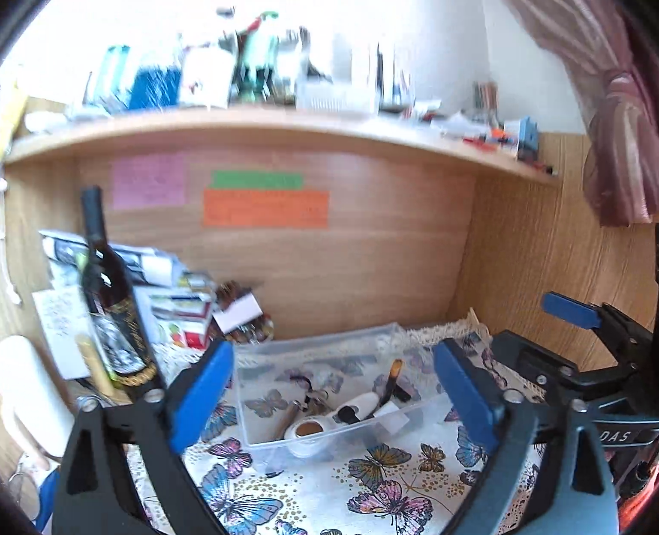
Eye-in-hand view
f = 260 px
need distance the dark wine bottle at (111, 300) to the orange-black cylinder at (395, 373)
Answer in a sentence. The 3D distance between the dark wine bottle at (111, 300) and the orange-black cylinder at (395, 373) comes to 34.4cm.
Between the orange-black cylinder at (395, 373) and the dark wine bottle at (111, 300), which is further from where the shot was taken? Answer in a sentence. Comparing how far the dark wine bottle at (111, 300) and the orange-black cylinder at (395, 373) are from the camera, the farther is the orange-black cylinder.
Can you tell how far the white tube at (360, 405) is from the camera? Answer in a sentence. Measured from the camera, the white tube at (360, 405) is 30.6cm away.
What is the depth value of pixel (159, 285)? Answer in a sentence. In camera coordinates, pixel (159, 285) has a depth of 31.5cm.
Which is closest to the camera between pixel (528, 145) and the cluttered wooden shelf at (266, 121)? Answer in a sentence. The nearer to the camera, of pixel (528, 145) and the cluttered wooden shelf at (266, 121), is the cluttered wooden shelf at (266, 121).
